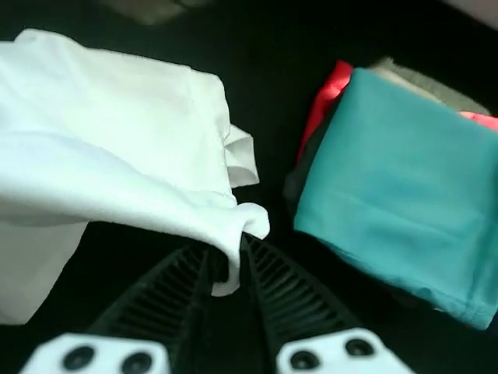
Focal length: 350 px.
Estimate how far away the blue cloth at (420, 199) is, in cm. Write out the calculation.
True size ≈ 13.1 cm
Opposite edges: (383, 280), (460, 116)
Apparent size = √((460 - 383)² + (280 - 116)²) = 181 px
Depth = focal length × true size / apparent size = 350 × 13.1 / 181 = 25.3 cm
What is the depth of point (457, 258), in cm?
24.1
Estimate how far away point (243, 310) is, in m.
0.265
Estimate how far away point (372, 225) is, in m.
0.229
